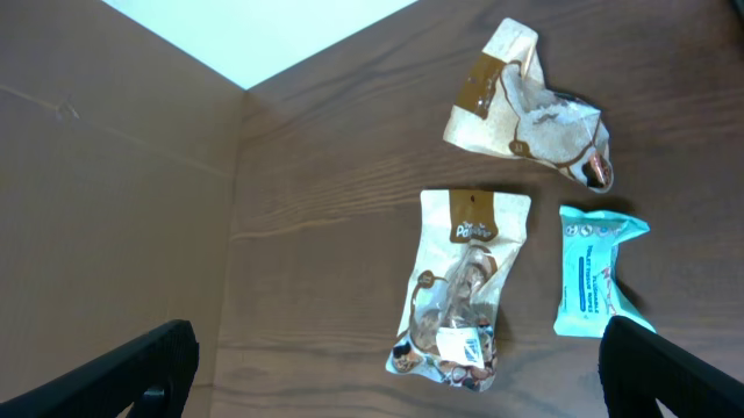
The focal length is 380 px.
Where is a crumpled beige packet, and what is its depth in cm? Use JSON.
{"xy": [529, 110], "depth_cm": 40.1}
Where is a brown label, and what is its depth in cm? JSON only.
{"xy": [473, 211], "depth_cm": 44.2}
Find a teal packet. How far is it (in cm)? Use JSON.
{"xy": [593, 273], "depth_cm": 33.5}
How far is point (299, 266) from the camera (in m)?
0.601
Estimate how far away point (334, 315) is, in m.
0.541
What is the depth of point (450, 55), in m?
0.545
